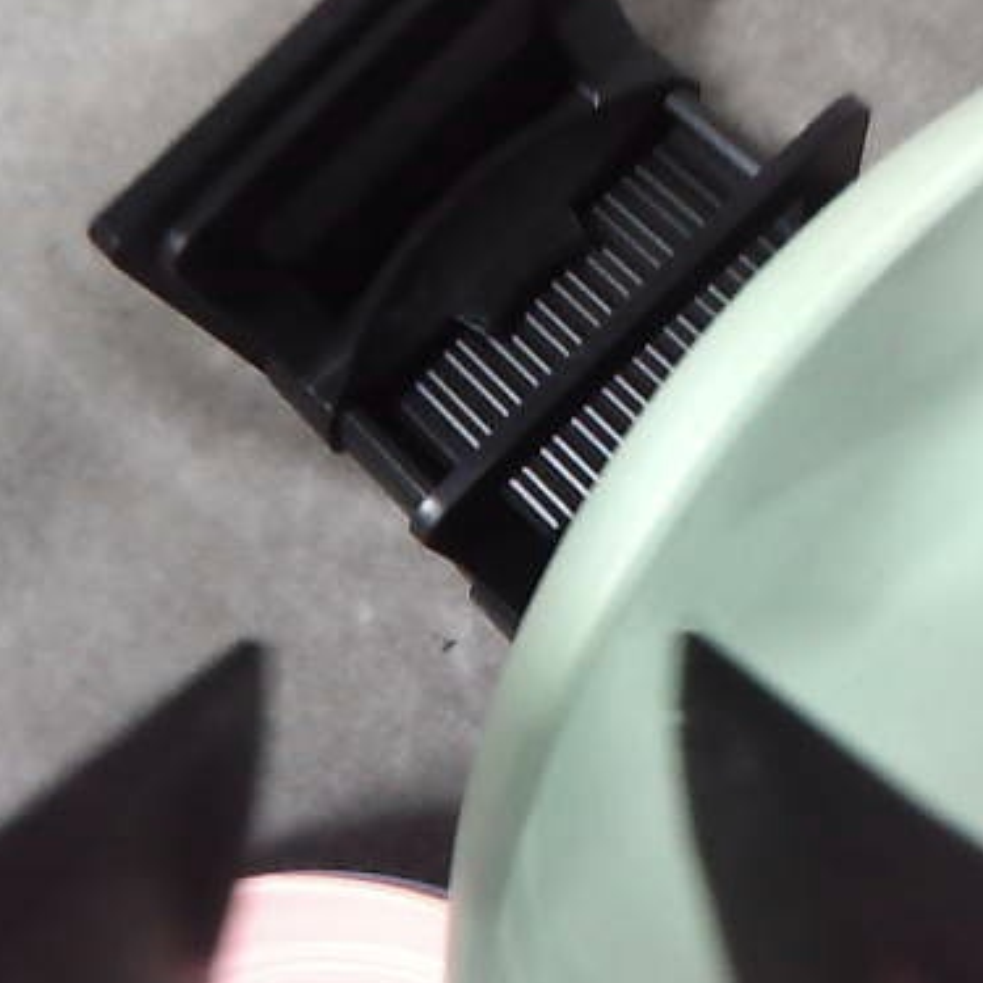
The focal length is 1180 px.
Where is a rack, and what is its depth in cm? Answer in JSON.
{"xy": [368, 213], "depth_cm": 24.3}
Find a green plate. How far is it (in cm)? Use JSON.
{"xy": [916, 478], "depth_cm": 15.0}
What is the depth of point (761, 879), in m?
0.092
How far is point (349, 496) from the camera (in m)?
0.276
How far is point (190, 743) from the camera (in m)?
0.097
